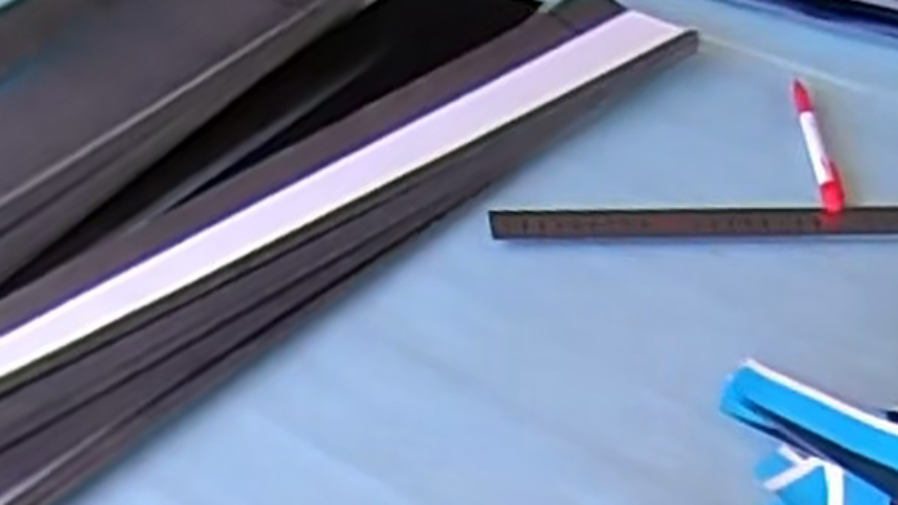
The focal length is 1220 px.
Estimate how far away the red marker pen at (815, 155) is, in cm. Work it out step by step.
Edge pixels: (799, 80), (836, 214)
Actual span parallel to the image plane ~ 8.7 cm
Span in the image = sqrt((836 - 799)**2 + (214 - 80)**2) = 139 px
Distance from the camera = focal length * actual span / span in the image = 1220 * 8.7 / 139 = 76.4 cm
